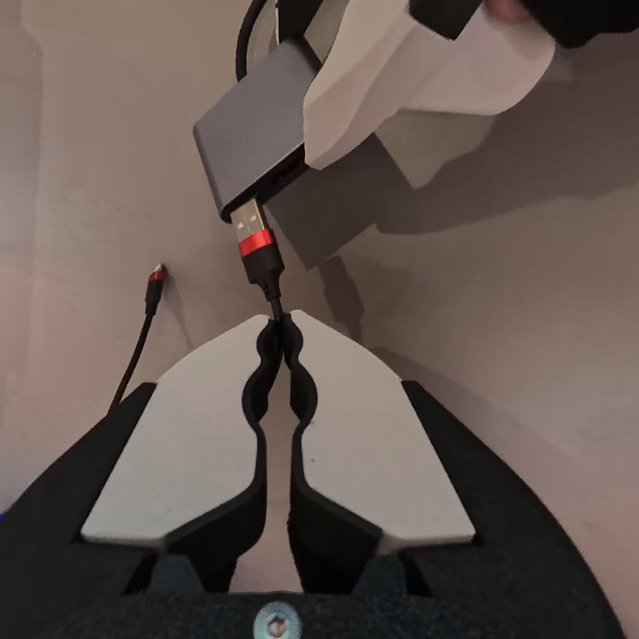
Tell me the distance between the camera and the grey hub located at x=253, y=132.
a. 153 mm
b. 300 mm
a
Is the table located at x=532, y=335 more than 400 mm from where the picture was taken?
a. Yes
b. No
b
Where along the depth axis is the point at x=372, y=538, counting from the camera?
a. 110 mm
b. 62 mm
b
Which is closer: the point at x=81, y=330, the point at x=625, y=559?
a. the point at x=625, y=559
b. the point at x=81, y=330
a
